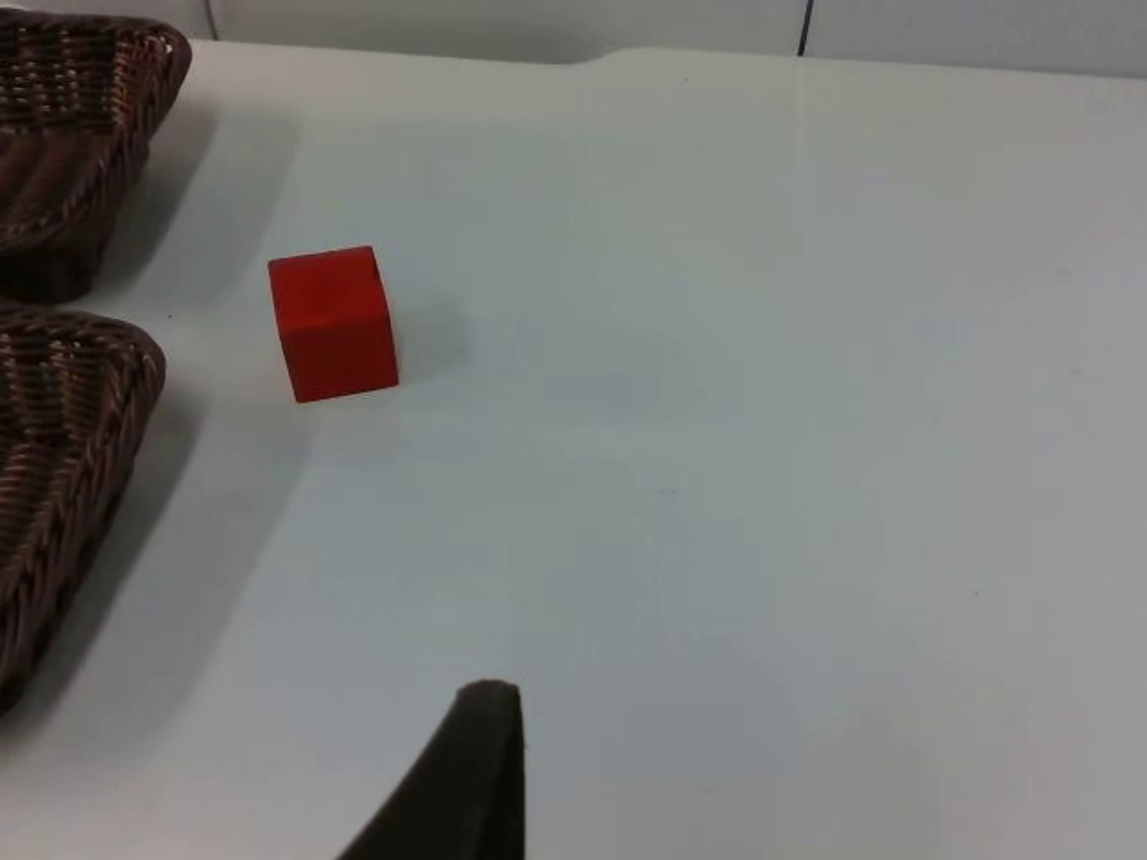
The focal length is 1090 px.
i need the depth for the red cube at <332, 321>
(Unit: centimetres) 48.7 cm
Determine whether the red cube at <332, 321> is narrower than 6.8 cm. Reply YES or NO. YES
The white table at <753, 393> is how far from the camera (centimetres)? 52.5 cm
